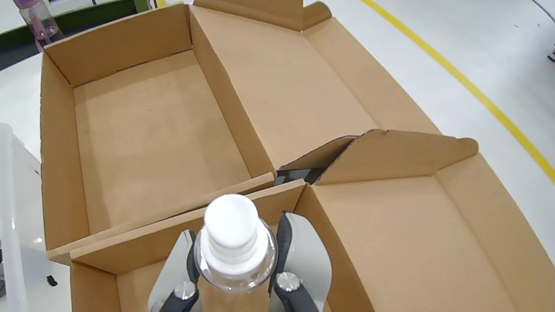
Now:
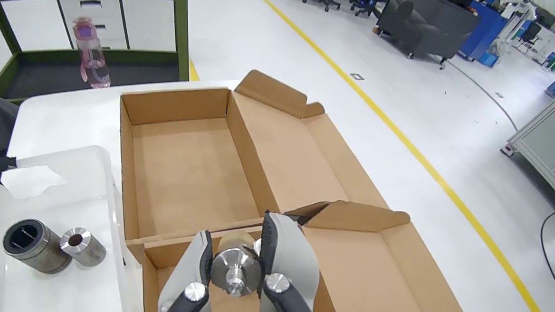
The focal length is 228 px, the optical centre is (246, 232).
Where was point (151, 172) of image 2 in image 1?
[99, 144]
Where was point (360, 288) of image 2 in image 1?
[418, 272]
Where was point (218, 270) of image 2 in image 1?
moved
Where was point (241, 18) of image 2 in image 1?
out of view
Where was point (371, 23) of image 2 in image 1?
out of view
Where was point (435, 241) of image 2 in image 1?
hidden
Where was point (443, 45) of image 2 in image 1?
out of view
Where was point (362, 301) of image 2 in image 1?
[422, 293]
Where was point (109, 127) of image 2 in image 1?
hidden
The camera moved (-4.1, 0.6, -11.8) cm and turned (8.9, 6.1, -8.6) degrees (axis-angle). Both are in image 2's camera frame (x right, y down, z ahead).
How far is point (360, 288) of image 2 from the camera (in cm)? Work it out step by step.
In image 1: (418, 272)
Lens distortion: too large to triangulate
Depth by eye ≈ 31.5 cm
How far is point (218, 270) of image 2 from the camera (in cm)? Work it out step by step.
In image 1: it moved, so can't triangulate
Depth by eye ≈ 10.9 cm
